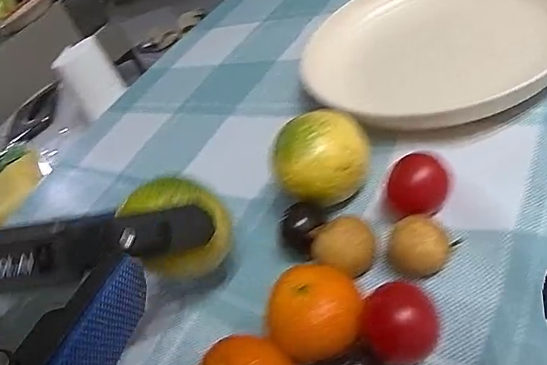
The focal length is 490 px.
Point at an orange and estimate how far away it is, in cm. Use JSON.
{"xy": [313, 304], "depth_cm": 16.7}
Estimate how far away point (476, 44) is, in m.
0.312
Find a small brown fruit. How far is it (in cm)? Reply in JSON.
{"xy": [344, 243], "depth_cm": 19.6}
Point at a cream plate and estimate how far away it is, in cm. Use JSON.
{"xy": [454, 42], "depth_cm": 32.1}
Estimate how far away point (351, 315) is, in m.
0.168
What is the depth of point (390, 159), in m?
0.260
